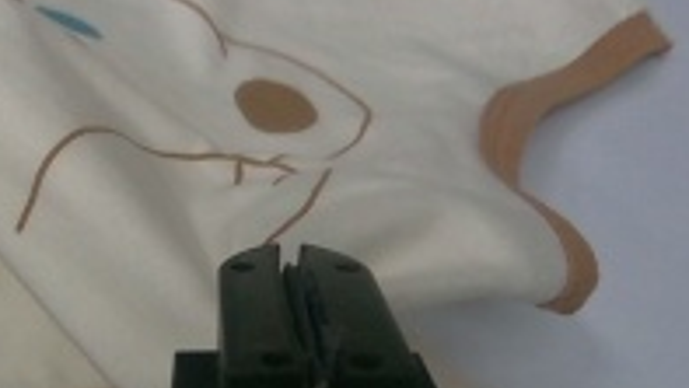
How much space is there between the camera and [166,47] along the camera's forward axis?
0.21 m

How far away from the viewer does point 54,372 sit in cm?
16.1

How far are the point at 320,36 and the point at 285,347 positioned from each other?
16.2 centimetres

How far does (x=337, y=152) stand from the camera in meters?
0.20

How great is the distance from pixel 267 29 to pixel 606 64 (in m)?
0.10

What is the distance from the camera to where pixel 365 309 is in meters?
0.09

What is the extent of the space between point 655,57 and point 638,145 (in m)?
0.04

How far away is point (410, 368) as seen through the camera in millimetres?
77

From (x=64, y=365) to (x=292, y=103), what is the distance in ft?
0.30

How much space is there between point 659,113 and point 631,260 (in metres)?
0.05

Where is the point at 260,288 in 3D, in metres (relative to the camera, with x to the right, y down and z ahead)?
(-0.010, 0.012, 0.092)

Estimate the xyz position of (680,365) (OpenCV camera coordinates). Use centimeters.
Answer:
(7.8, 4.1, 19.3)

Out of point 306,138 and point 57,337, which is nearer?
point 57,337

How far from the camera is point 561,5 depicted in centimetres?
25.5

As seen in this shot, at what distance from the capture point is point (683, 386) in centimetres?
19.0

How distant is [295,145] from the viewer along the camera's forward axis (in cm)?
19.6

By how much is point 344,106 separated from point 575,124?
0.07 m

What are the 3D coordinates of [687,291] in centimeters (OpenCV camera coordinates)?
(8.4, 2.5, 20.5)

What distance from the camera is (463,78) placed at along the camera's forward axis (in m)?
0.23
